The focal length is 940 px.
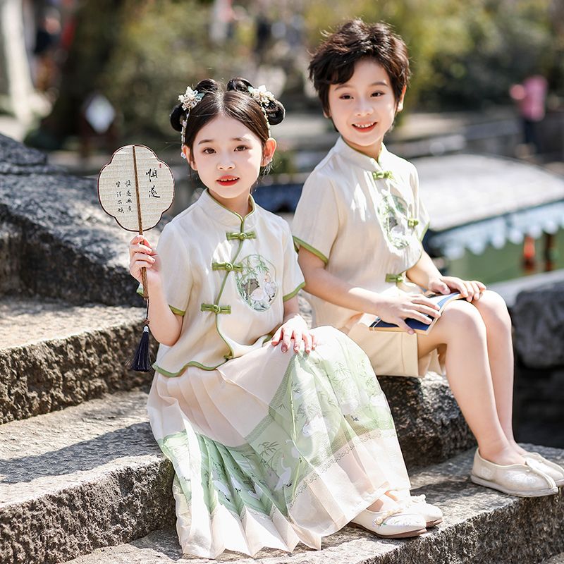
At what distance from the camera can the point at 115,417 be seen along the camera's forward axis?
111 inches

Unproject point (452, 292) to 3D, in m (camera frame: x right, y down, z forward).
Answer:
(0.52, 0.03, 2.86)

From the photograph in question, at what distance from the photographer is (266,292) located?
266 cm

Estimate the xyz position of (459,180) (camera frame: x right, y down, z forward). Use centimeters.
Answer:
(120, -69, 636)

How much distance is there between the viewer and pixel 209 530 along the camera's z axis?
2.30 metres

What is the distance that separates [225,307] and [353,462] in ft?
1.79

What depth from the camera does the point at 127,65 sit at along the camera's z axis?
41.6 feet

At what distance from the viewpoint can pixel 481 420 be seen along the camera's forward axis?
2689mm

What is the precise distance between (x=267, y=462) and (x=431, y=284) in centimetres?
82

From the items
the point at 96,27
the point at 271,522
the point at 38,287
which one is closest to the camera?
the point at 271,522

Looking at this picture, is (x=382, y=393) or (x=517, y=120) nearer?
(x=382, y=393)

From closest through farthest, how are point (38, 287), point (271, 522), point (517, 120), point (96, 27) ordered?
point (271, 522)
point (38, 287)
point (96, 27)
point (517, 120)

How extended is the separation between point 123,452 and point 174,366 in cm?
27

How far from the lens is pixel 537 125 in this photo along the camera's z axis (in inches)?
591

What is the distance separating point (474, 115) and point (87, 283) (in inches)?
544

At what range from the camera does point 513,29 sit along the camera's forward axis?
18031 millimetres

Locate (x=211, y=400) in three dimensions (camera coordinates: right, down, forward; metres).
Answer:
(-0.19, 0.32, 2.55)

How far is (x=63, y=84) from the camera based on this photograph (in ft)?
40.9

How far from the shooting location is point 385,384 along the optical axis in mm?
2936

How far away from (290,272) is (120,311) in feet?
2.45

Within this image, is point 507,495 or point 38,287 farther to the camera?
point 38,287

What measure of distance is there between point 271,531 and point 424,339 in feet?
2.58
